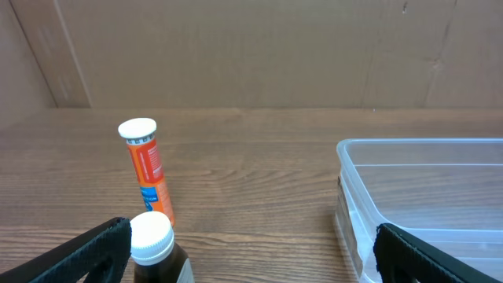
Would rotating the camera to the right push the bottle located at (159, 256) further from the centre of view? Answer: yes
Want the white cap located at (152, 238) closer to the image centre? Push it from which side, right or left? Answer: left
